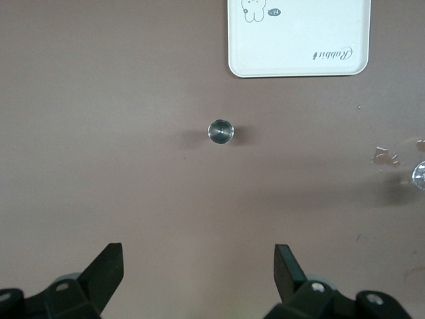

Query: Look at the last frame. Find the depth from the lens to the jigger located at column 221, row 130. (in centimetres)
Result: 59.7 cm.
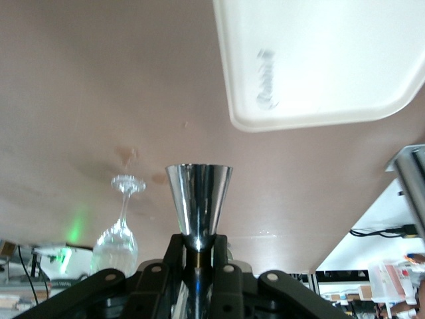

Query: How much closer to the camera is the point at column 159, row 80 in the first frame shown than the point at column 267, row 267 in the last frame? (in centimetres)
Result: 72.7 cm.
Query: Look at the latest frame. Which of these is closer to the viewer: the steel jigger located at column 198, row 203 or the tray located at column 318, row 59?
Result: The steel jigger.
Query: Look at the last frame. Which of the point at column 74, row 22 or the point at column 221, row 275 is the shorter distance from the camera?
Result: The point at column 221, row 275.
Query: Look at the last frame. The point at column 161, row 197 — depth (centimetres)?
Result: 59.0 cm.
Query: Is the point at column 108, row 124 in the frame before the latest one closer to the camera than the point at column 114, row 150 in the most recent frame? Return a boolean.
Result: False
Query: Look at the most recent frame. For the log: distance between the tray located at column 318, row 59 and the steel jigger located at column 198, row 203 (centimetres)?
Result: 22.8 cm.
